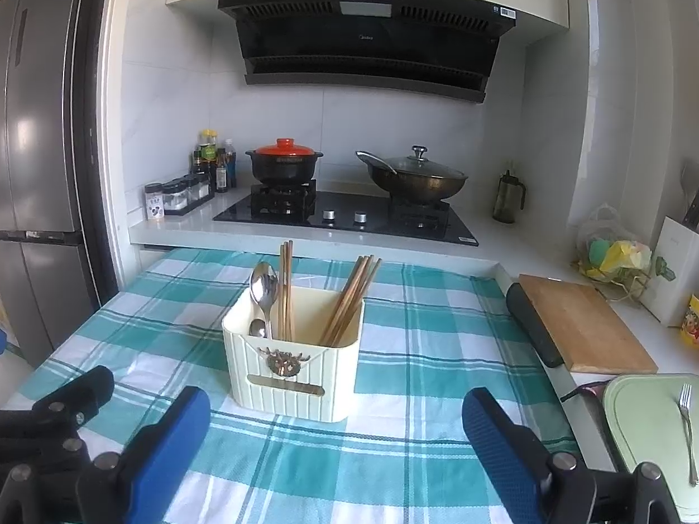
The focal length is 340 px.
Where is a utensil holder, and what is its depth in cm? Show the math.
Location: (301, 379)
Edges: (225, 344), (357, 359)
Size in the image = √((357 − 225)² + (359 − 344)²) = 133 px
Real size ≈ 15.3 cm
Distance from the camera = focal length × real size ÷ size in the image = 340 × 15.3 ÷ 133 = 39.1 cm
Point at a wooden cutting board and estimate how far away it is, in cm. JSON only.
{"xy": [592, 339], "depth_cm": 46.3}
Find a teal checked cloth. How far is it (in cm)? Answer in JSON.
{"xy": [372, 520], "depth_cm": 29.8}
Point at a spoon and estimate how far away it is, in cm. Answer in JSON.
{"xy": [263, 281], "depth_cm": 46.2}
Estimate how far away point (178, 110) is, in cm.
100.7
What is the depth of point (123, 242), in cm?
85.3
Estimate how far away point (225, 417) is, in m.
0.411
